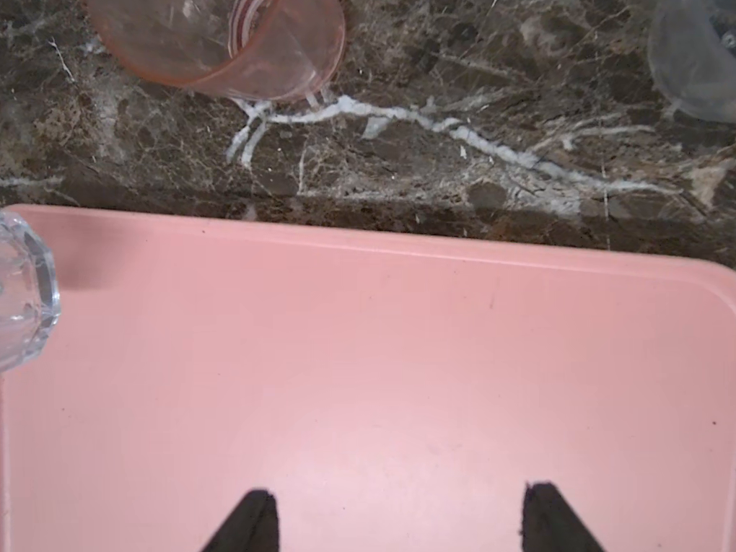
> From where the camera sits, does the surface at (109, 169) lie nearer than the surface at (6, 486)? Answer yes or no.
Yes
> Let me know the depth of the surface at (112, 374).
Depth: 27.1 centimetres.
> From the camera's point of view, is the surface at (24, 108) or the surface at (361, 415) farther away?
It's the surface at (24, 108).
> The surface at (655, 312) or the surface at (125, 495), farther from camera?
My answer is the surface at (125, 495).
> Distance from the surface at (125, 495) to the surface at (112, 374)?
I get 6.2 centimetres.
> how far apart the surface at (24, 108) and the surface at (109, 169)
Roughly 6.3 centimetres.
